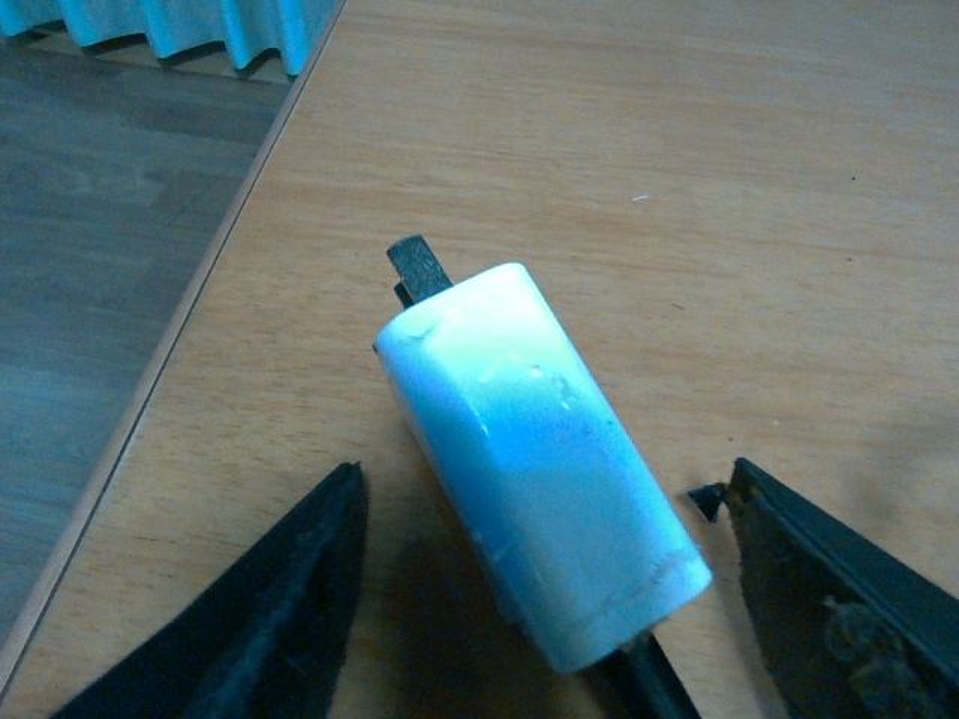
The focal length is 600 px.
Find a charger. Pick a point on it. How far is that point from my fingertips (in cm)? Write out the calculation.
Where the fingertips would meet: at (539, 476), depth ≈ 10.2 cm
Charger: at (526, 451), depth ≈ 8.2 cm
Forward = object depth - fingertip depth = 8.2 - 10.2 = -2.0 cm
Right of the fingertips ≈ -0.4 cm
Down from the fingertips ≈ -0.7 cm
Total distance = sqrt(forward^2 + right^2 + down^2) = sqrt((-2.0)^2 + (-0.4)^2 + (-0.7)^2) = 2.2 cm
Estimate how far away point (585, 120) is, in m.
0.209
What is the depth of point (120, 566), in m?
0.099
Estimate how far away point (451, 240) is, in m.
0.160
